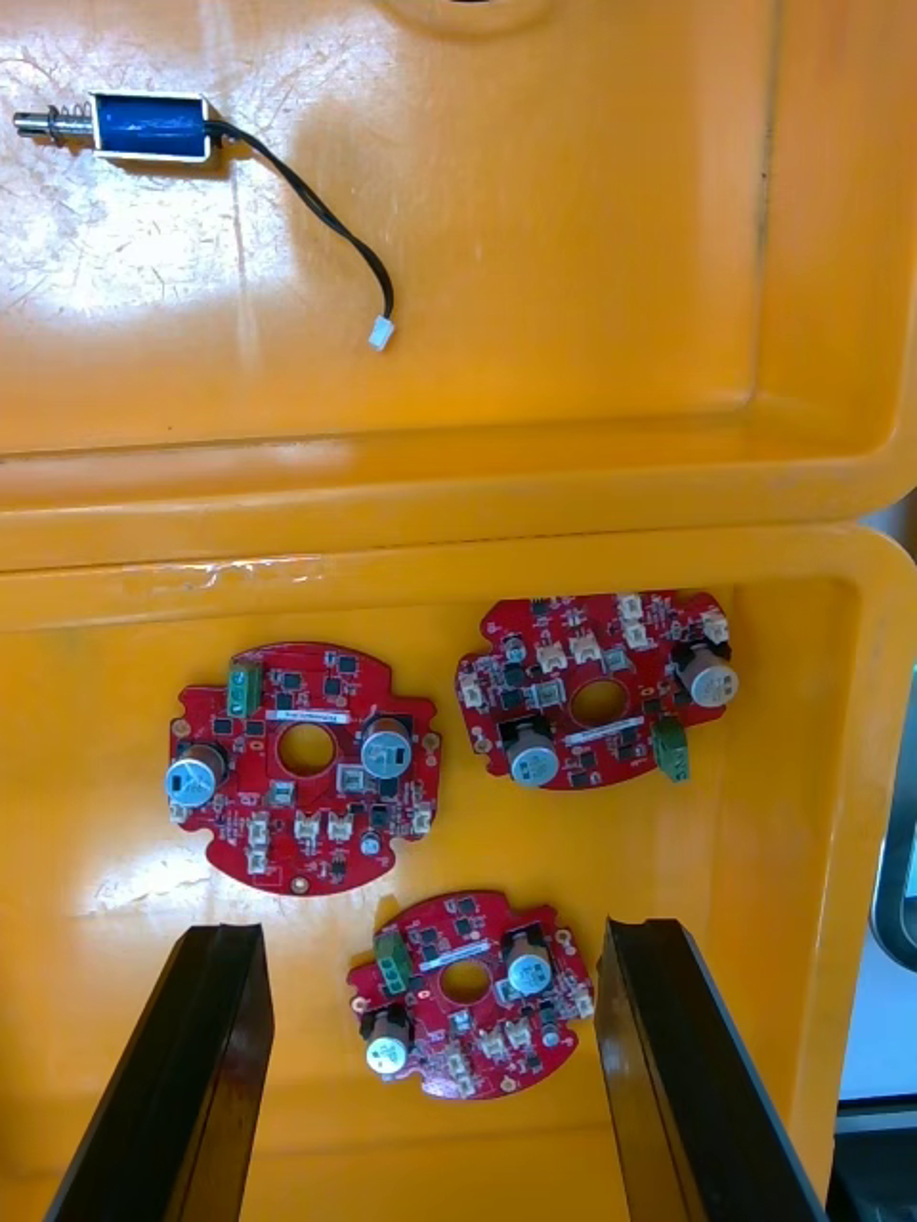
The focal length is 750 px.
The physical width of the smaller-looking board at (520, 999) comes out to 90 mm.
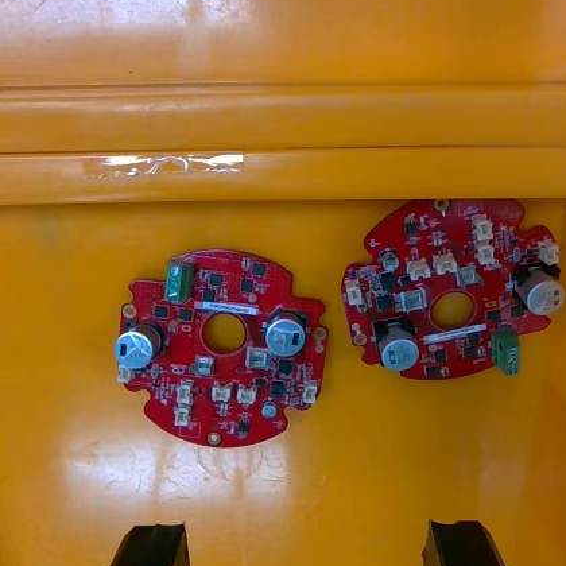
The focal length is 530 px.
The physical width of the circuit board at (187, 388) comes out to 87 mm.
